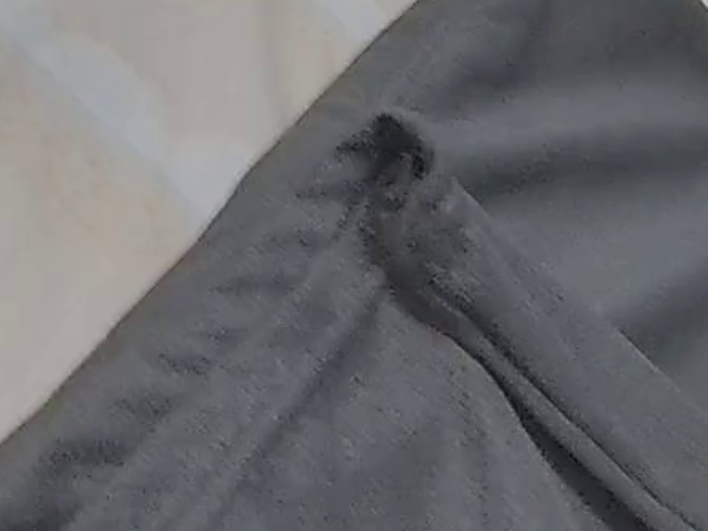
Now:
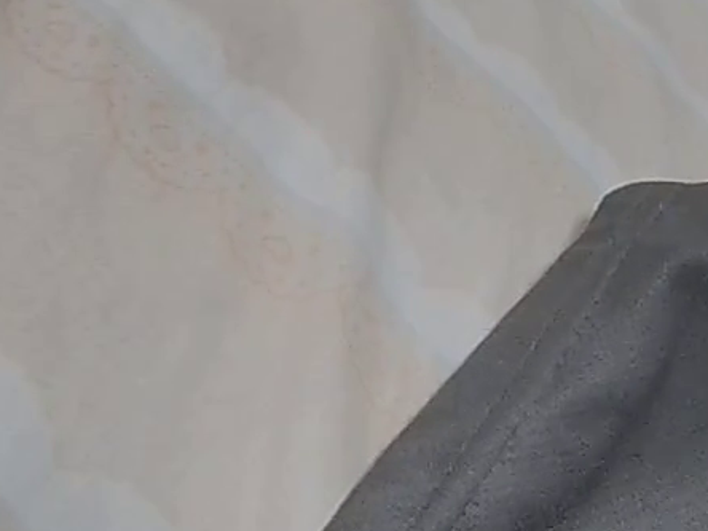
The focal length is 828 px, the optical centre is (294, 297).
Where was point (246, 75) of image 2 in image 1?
out of view
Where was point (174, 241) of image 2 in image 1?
out of view
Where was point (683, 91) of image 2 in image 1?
out of view
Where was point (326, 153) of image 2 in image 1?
out of view
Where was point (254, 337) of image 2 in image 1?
out of view
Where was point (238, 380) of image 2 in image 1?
out of view
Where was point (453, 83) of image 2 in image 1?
out of view
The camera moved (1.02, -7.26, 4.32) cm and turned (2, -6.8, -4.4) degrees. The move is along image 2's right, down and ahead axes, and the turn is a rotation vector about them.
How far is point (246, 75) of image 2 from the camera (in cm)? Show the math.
In image 1: out of view, so can't triangulate
Estimated depth: about 16.4 cm
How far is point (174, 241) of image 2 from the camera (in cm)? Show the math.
In image 1: out of view, so can't triangulate
Estimated depth: about 13.9 cm
